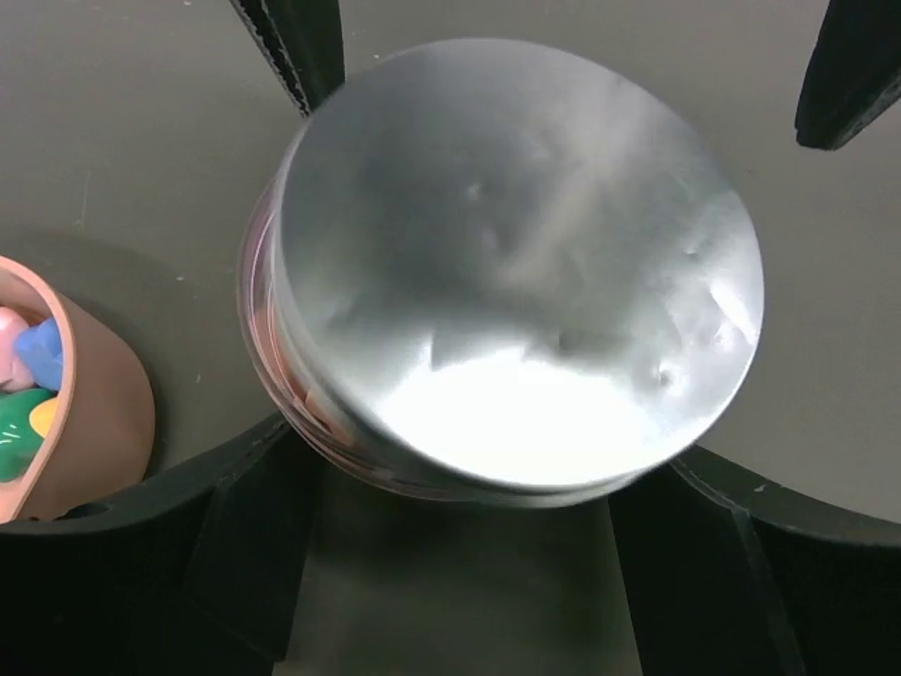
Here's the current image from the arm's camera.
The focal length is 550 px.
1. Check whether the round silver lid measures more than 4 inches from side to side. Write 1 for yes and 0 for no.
0
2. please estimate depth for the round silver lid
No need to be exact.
3 inches.
